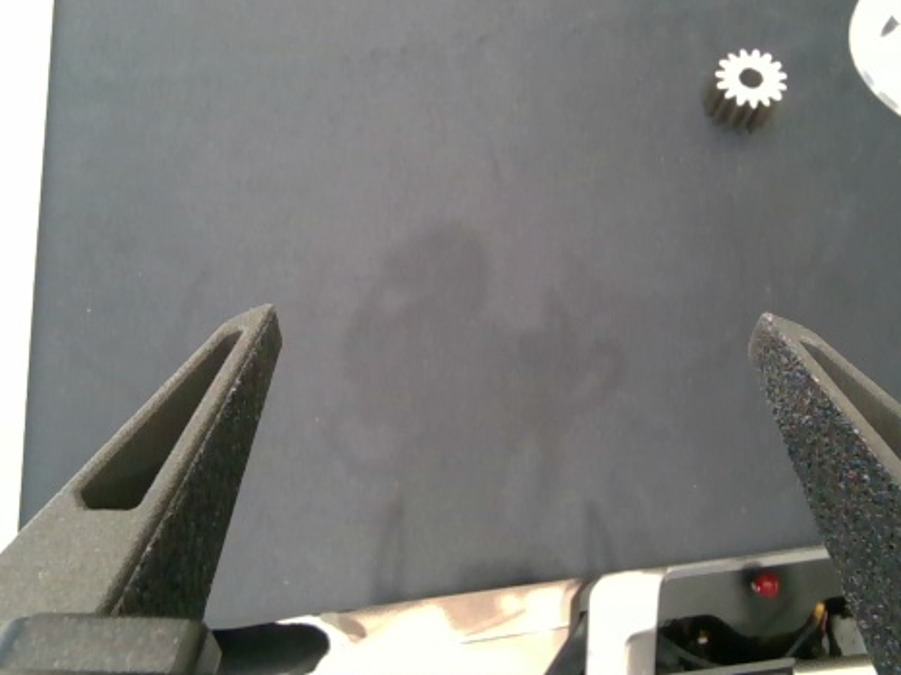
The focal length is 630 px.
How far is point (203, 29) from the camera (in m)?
0.436
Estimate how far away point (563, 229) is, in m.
0.388
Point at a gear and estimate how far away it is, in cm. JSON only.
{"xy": [749, 84], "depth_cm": 39.2}
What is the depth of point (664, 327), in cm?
36.8
